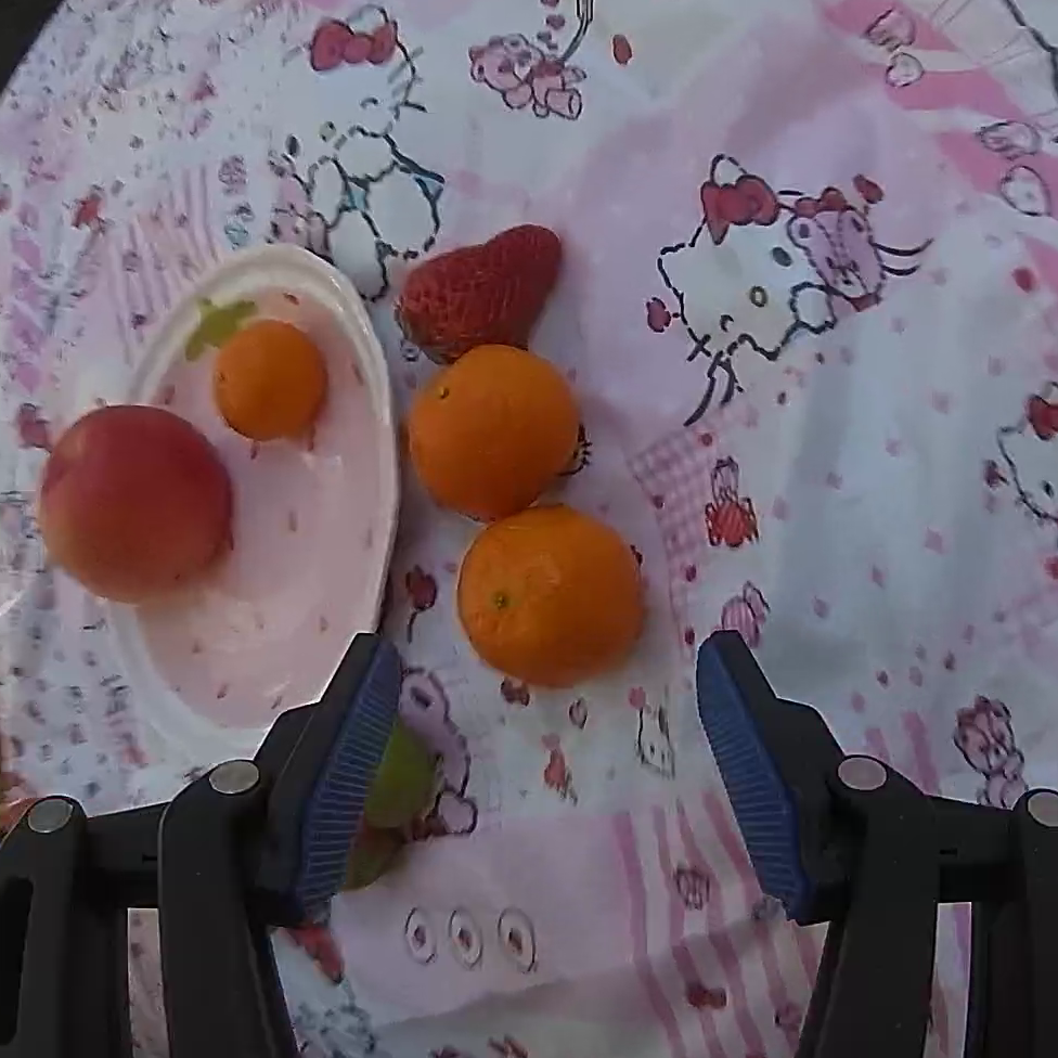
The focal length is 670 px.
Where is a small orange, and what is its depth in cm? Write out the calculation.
Pixel: (552, 606)
Opposite edges: (465, 631), (636, 563)
Size in the image = sqrt((636 - 465)^2 + (631 - 563)^2) = 184 px
Real size: about 4.3 cm
Depth = focal length * real size / size in the image = 670 * 4.3 / 184 = 15.7 cm
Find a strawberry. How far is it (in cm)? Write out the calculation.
Pixel: (467, 297)
Opposite edges: (401, 330), (557, 272)
Size in the image = sqrt((557 - 401)^2 + (330 - 272)^2) = 166 px
Real size: about 4.6 cm
Depth = focal length * real size / size in the image = 670 * 4.6 / 166 = 18.6 cm
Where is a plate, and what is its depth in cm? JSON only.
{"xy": [250, 645], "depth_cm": 24.0}
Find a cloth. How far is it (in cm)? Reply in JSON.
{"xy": [955, 106], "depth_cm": 12.0}
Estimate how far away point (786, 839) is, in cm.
6.5
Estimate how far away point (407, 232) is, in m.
0.202
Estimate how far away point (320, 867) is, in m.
0.066
